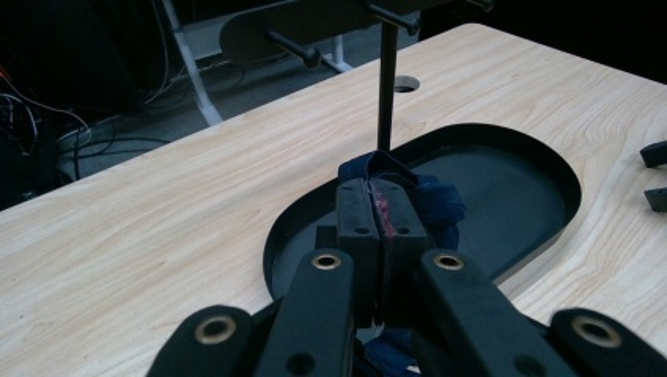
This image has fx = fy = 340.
At which pixel can you see a black T-shaped stand, and how far away, in centimetres?

column 386, row 87, 27 centimeters

Estimate the camera's range to the point at column 118, row 275. A rough figure will do.

30 centimeters

What is the Euclidean distance between the point at column 620, row 189 and the black oval tray seen at column 510, row 189? A rough figure will do.

10 centimeters

